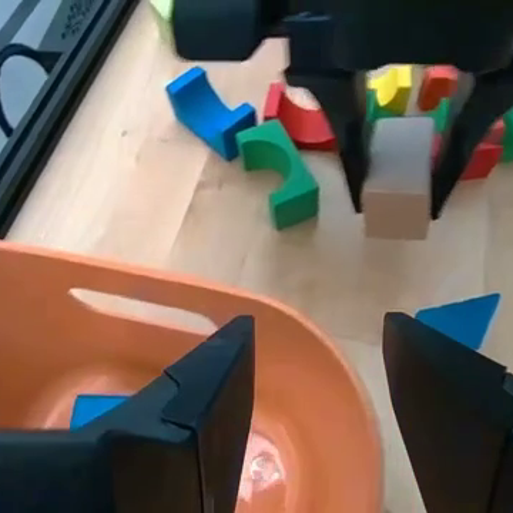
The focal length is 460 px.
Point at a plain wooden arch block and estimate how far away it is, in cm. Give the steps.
Pixel: (396, 185)
Edges: (367, 176), (428, 179)
Span in pixels = √((428 − 367)² + (179 − 176)²) = 61 px
True span ≈ 2.7 cm
Depth = focal length × true span / span in pixels = 460 × 2.7 / 61 = 20.4 cm
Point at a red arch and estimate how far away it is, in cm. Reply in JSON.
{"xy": [305, 121], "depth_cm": 31.5}
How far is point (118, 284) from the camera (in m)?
0.162
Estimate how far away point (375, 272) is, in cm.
27.6
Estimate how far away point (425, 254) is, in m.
0.280
